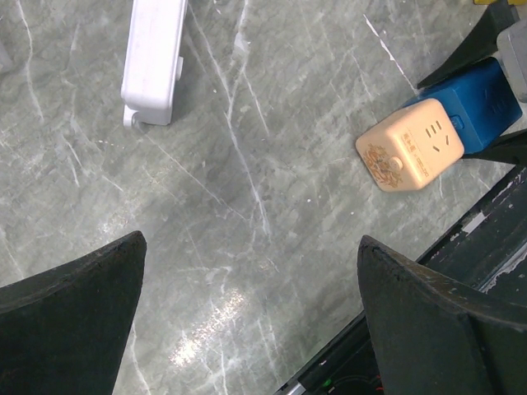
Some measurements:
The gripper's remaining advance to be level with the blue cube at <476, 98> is 0.161 meters.
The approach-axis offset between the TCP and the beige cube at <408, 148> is 0.125 meters.
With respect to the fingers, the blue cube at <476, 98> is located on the right.
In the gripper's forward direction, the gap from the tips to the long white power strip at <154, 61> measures 0.120 meters.
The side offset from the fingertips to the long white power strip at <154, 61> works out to 0.063 meters to the left.
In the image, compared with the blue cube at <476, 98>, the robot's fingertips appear lower.
